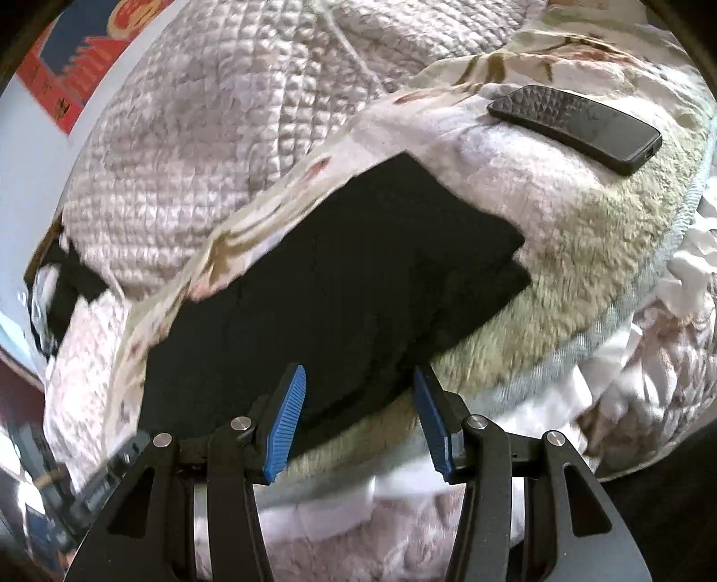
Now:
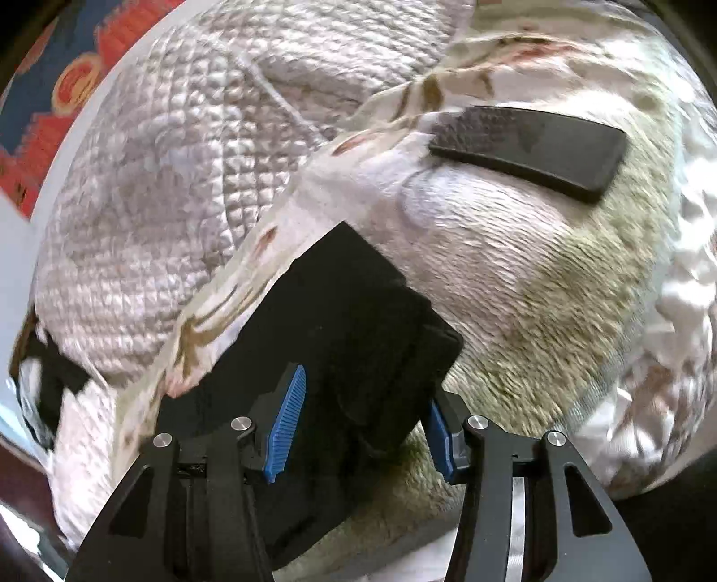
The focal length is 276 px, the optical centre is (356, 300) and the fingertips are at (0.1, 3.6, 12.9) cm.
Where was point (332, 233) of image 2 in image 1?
[392, 160]
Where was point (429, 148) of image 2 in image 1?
[488, 110]
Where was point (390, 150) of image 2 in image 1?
[451, 107]
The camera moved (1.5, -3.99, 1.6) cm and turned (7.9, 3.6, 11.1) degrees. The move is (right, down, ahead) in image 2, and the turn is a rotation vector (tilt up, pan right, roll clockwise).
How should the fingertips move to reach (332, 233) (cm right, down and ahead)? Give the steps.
Match in image 1: (392, 160)
Lens distortion: too large to triangulate
Depth: about 20.5 cm
Right of the camera = (x - centre x) * depth / focal length = (332 - 356) * 20.5 / 276 = -1.8 cm
Down from the camera = (y - centre y) * depth / focal length = (233 - 300) * 20.5 / 276 = -5.0 cm
Offset = (right, down, depth) - fingertips = (-1.8, -5.0, 20.5) - (0.1, 3.6, 12.9) = (-1.9, -8.6, 7.6) cm
Is that point where the fingertips would close? no
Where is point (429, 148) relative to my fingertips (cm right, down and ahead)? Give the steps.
Match in image 1: (488, 110)
Lens distortion: too large to triangulate
Depth: about 20.5 cm
Right of the camera: about 6.3 cm
Down from the camera: about -13.0 cm
Offset = (right, down, depth) - fingertips = (6.3, -13.0, 20.5) - (0.1, 3.6, 12.9) = (6.2, -16.6, 7.6) cm
Is that point where the fingertips would close? no
